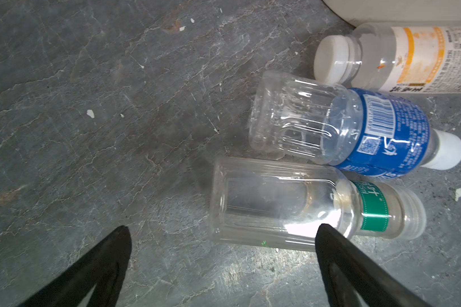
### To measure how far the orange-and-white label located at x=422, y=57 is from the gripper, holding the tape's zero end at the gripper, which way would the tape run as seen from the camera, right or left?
Right.

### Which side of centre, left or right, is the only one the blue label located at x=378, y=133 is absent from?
Left.

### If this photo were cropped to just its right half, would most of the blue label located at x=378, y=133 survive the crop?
Yes.

